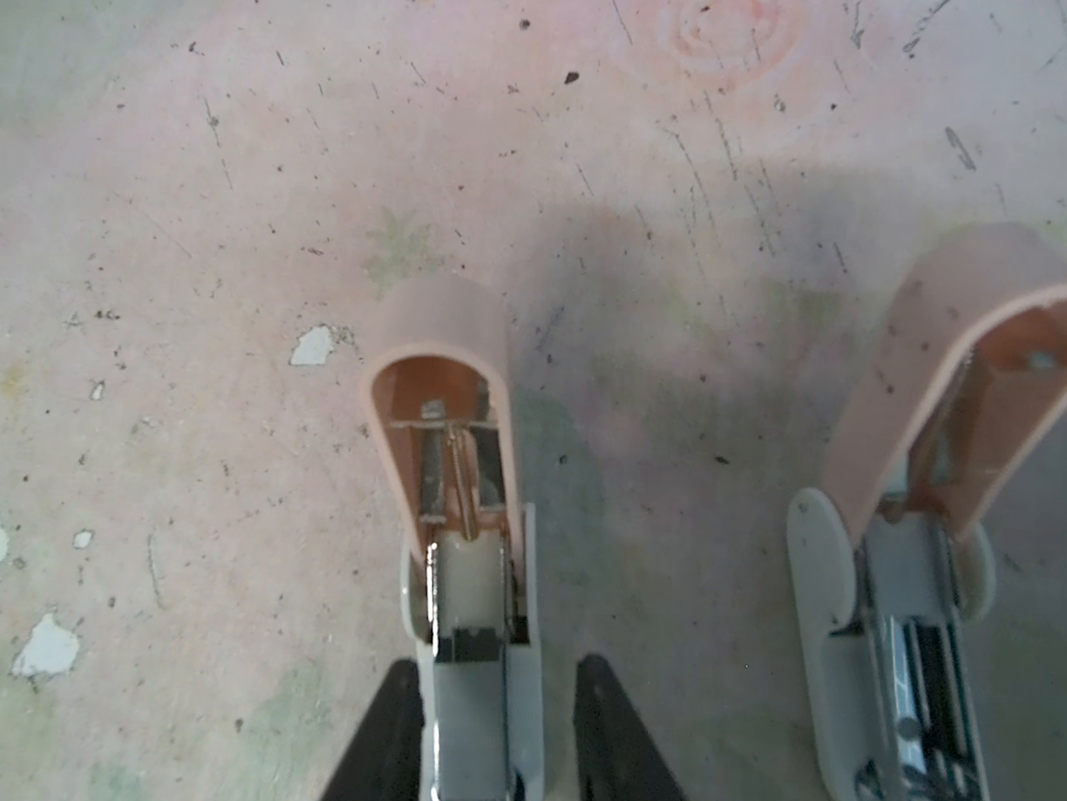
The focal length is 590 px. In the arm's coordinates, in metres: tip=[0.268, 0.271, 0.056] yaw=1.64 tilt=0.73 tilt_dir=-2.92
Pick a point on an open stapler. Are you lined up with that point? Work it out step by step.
Open stapler: at (473, 586)
Going straight down, the gripper lands at: (500, 654)
Error right in the image ≈ -0.005 m
Error up in the image ≈ 0.012 m
Image right, in the arm's axes = (cos(yaw), sin(yaw)) = (cos(1.64), sin(1.64)) = (-0.069, 0.998)
Image up, in the arm's axes = (-sin(yaw), cos(yaw)) = (-0.998, -0.069)
Move = error right × image right + error up × image up = -0.005 × (-0.069, 0.998) + 0.012 × (-0.998, -0.069) = (-0.012, -0.006) m
Target = tip + move = (0.268, 0.271) + (-0.012, -0.006) = (0.256, 0.265) m
Length of the move = √((-0.012)² + (-0.006)²) = 0.013 m
Lined up (within 0.02 m)? 0.013 < 0.02, so yes
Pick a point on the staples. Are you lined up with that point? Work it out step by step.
Staples: at (473, 728)
Going straight down, the gripper lands at: (500, 654)
Error right in the image ≈ -0.006 m
Error up in the image ≈ -0.014 m
Image right, in the arm's axes = (cos(yaw), sin(yaw)) = (cos(1.64), sin(1.64)) = (-0.069, 0.998)
Image up, in the arm's axes = (-sin(yaw), cos(yaw)) = (-0.998, -0.069)
Move = error right × image right + error up × image up = -0.006 × (-0.069, 0.998) + (-0.014) × (-0.998, -0.069) = (0.014, -0.005) m
Target = tip + move = (0.268, 0.271) + (0.014, -0.005) = (0.282, 0.266) m
Length of the move = √(0.014² + (-0.005)²) = 0.015 m
Lined up (within 0.02 m)? 0.015 < 0.02, so yes
